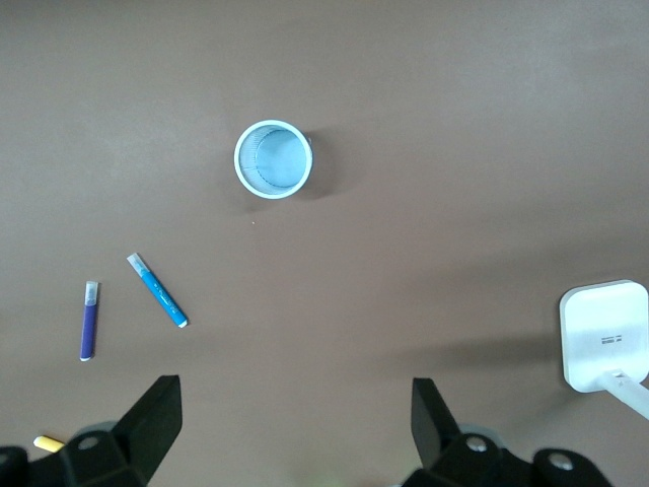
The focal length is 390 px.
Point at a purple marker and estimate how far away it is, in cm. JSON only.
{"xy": [88, 330], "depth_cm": 60.6}
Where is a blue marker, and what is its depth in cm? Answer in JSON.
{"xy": [167, 303], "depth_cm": 59.2}
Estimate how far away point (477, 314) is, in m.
0.59
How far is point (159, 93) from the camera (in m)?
0.54
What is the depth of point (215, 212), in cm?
56.8
